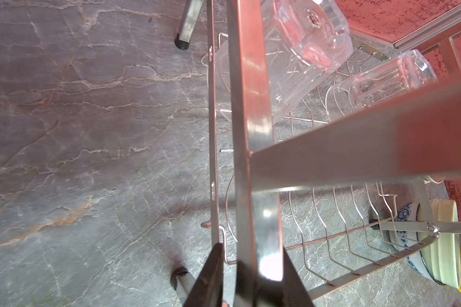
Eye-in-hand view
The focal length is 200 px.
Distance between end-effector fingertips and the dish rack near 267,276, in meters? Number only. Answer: 0.031
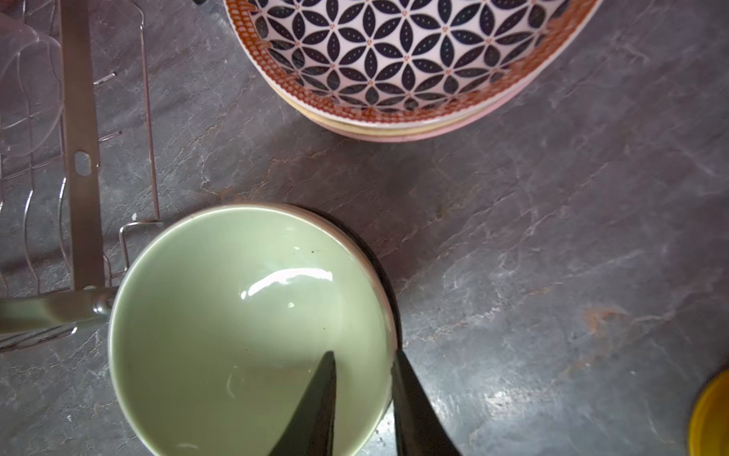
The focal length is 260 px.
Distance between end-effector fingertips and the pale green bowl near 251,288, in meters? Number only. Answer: 0.078
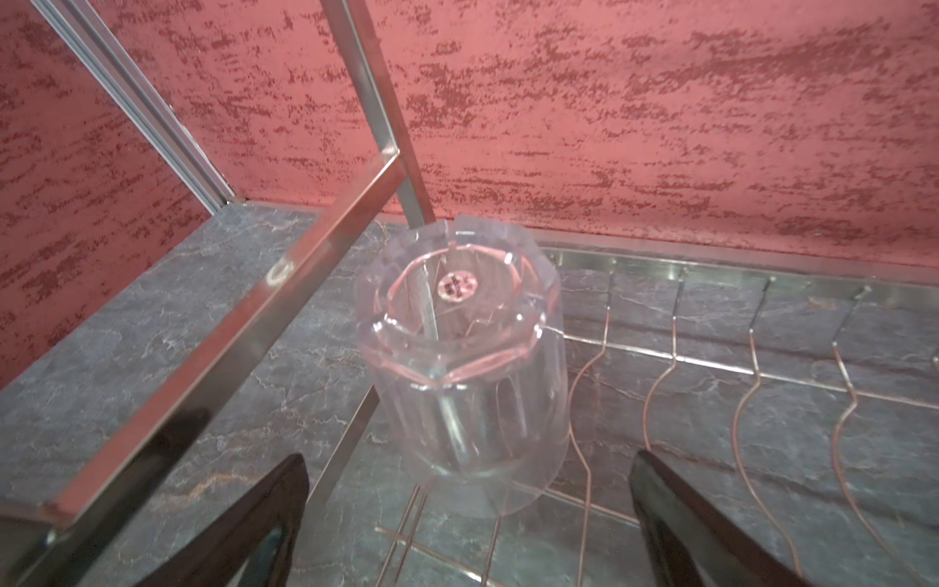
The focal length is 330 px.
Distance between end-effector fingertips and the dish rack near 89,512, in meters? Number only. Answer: 0.084
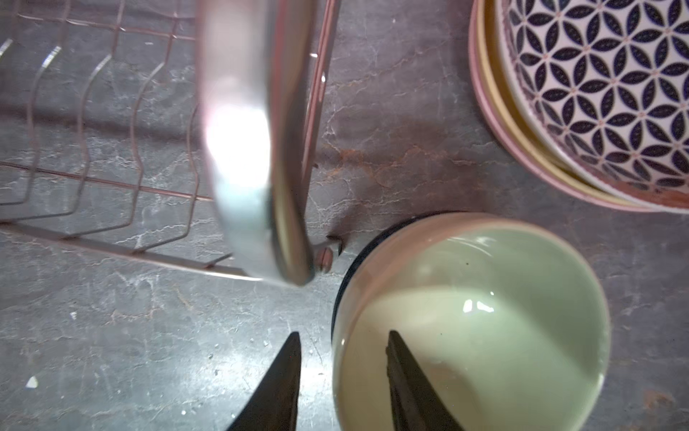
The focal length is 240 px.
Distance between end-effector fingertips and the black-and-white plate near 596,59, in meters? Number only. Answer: 0.224
